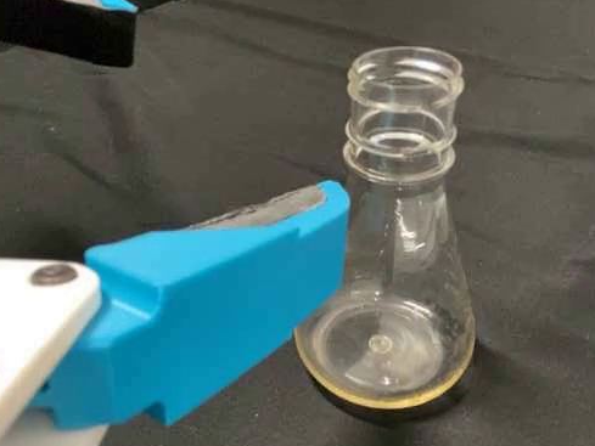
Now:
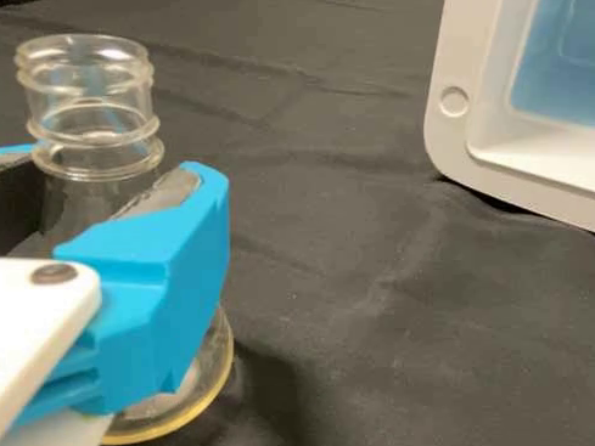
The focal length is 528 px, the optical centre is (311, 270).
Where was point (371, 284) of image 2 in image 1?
[560, 260]
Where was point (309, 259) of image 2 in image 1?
[497, 231]
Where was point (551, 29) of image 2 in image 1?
out of view
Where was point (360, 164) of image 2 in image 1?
[548, 148]
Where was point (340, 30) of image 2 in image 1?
[525, 16]
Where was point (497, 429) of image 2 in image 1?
out of view
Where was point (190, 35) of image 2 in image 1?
[376, 20]
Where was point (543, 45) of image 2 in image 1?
out of view
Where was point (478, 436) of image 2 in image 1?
out of view
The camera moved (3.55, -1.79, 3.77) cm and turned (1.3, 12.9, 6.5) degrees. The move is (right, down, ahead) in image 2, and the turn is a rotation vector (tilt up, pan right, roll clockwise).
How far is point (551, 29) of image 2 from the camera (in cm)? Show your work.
Match in image 1: out of view, so can't triangulate
Estimated depth ≈ 41.2 cm
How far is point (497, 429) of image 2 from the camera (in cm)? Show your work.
Match in image 1: out of view, so can't triangulate
Estimated depth ≈ 21.7 cm
